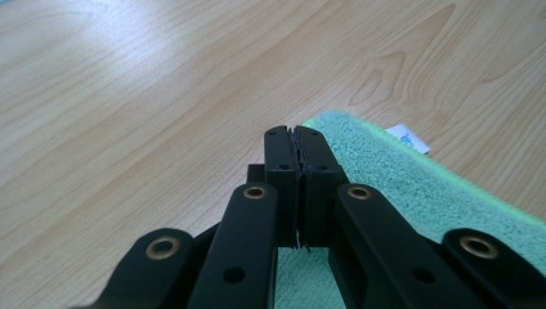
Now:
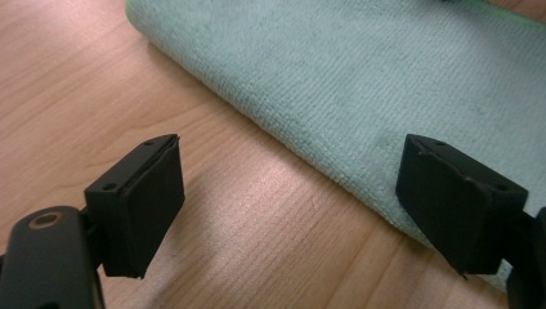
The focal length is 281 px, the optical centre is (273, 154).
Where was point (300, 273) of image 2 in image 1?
out of view
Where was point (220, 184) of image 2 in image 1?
out of view
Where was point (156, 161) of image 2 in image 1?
on the gripper
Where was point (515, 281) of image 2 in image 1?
on the gripper
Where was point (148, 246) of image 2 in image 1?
on the gripper
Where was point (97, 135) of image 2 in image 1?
out of view
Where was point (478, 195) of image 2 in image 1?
on the gripper
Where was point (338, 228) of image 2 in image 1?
out of view
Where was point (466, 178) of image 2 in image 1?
on the gripper
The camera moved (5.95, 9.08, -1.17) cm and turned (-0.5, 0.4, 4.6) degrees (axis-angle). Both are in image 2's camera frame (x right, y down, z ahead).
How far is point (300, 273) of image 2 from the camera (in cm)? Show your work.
Same point in image 1: out of view, so can't triangulate
Depth by eye ~ 9.8 cm
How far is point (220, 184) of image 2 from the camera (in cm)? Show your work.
Same point in image 1: out of view, so can't triangulate
Depth by eye ~ 11.2 cm
